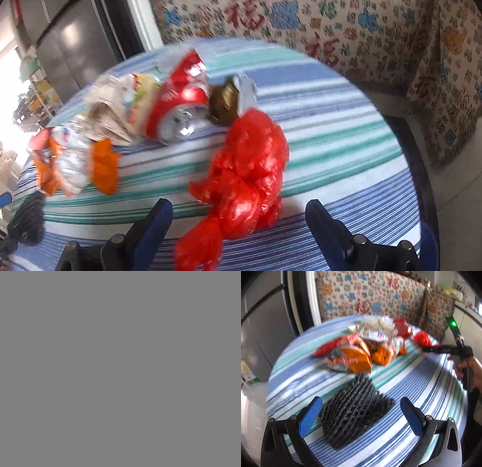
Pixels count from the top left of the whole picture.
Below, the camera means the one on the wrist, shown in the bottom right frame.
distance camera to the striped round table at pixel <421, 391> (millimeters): 145
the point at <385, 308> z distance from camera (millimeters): 548
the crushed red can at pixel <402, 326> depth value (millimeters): 248
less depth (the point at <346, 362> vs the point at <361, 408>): point at <361, 408>
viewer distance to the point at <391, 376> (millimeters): 168
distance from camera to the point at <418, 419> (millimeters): 58
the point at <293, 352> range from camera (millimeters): 214
